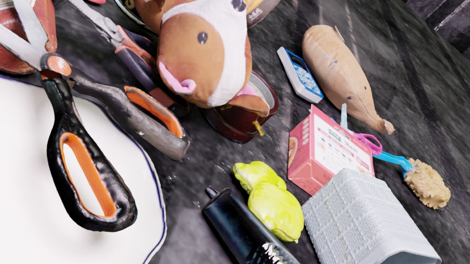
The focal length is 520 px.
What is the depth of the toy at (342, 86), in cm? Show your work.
Opposite edges: (315, 24), (377, 131)
Real size across the view ≈ 20.7 cm
Size in pixels = √((377 − 315)² + (131 − 24)²) = 124 px
Depth = focal length × real size / size in pixels = 520 × 20.7 / 124 = 86.8 cm
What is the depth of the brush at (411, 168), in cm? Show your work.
Opposite edges: (346, 114), (445, 206)
Real size across the view ≈ 21.6 cm
Size in pixels = √((445 − 346)² + (206 − 114)²) = 135 px
Depth = focal length × real size / size in pixels = 520 × 21.6 / 135 = 83.2 cm
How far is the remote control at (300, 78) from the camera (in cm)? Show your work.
Opposite edges: (282, 47), (315, 103)
Real size across the view ≈ 10.5 cm
Size in pixels = √((315 − 282)² + (103 − 47)²) = 65 px
Depth = focal length × real size / size in pixels = 520 × 10.5 / 65 = 84.0 cm
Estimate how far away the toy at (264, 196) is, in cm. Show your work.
Opposite edges: (236, 162), (301, 235)
Real size across the view ≈ 9.7 cm
Size in pixels = √((301 − 236)² + (235 − 162)²) = 98 px
Depth = focal length × real size / size in pixels = 520 × 9.7 / 98 = 51.5 cm
